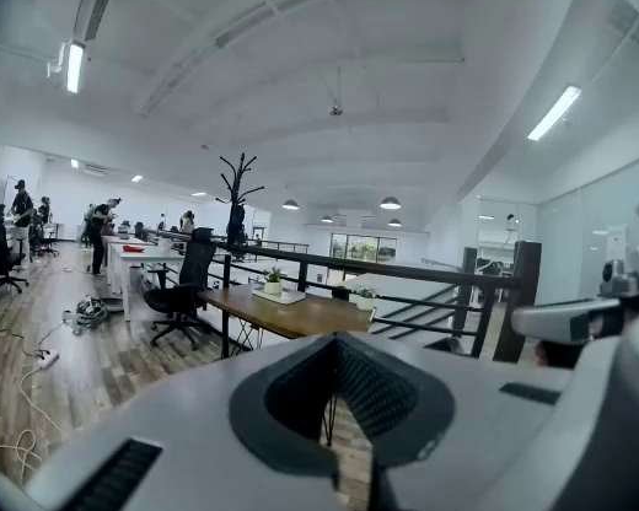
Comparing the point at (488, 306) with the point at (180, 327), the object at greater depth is the point at (180, 327).
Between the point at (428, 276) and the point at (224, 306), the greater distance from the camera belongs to the point at (428, 276).
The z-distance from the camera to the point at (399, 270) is 118.1 centimetres.
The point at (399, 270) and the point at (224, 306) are 109.5 centimetres apart.
